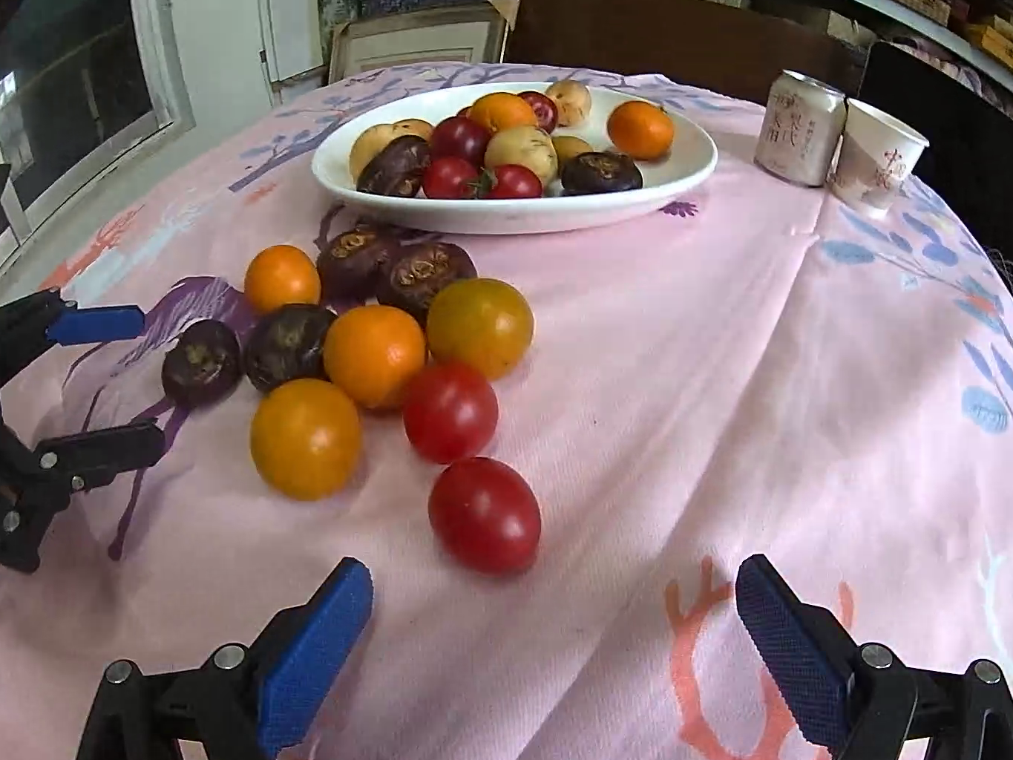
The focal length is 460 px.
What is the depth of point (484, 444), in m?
0.135
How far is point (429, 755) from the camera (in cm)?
9.1
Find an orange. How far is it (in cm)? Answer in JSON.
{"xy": [307, 437], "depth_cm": 11.4}
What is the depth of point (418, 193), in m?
0.204
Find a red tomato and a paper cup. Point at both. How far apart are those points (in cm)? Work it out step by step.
Red tomato: at (484, 514), depth ≈ 10.9 cm
Paper cup: at (880, 149), depth ≈ 22.0 cm
Offset across the image ≈ 33.8 cm
Depth offset = 22.0 - 10.9 = 11.1 cm
Straight-line distance = sqrt(offset across the image^2 + depth offset^2) = sqrt(33.8^2 + 11.1^2) = 35.6 cm
